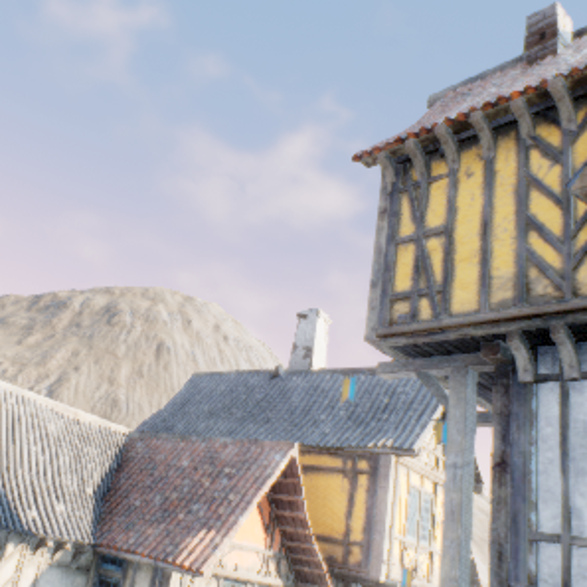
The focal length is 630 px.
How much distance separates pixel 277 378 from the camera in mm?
22203

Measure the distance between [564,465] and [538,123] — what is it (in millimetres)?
4318

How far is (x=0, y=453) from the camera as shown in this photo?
12852mm

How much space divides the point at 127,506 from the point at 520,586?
960 centimetres

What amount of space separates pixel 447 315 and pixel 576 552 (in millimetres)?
2972

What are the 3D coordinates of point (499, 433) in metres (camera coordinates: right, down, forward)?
(2.46, 1.75, 8.41)

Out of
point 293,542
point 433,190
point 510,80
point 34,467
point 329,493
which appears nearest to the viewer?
point 433,190

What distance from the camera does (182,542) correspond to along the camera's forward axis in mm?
12522

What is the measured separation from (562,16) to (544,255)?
18.5 feet

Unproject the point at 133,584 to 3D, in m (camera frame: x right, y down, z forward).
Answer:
(-3.39, 6.09, 12.82)

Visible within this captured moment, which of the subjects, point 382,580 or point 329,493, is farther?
point 329,493

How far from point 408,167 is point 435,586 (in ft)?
43.3

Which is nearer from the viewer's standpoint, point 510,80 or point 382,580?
point 510,80

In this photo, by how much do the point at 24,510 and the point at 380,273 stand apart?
856cm

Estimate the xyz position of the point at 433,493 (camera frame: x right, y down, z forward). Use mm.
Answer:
(3819, 5724, 19004)

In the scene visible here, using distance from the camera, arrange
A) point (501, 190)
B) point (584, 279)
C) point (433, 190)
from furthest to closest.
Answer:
1. point (433, 190)
2. point (501, 190)
3. point (584, 279)

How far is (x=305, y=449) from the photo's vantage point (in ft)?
60.1

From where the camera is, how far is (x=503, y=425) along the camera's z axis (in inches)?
331

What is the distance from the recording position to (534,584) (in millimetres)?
7270

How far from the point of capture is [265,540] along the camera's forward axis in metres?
15.0

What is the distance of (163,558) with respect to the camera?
40.2ft

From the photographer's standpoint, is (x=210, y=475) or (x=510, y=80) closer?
(x=510, y=80)

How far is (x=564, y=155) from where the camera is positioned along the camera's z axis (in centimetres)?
841
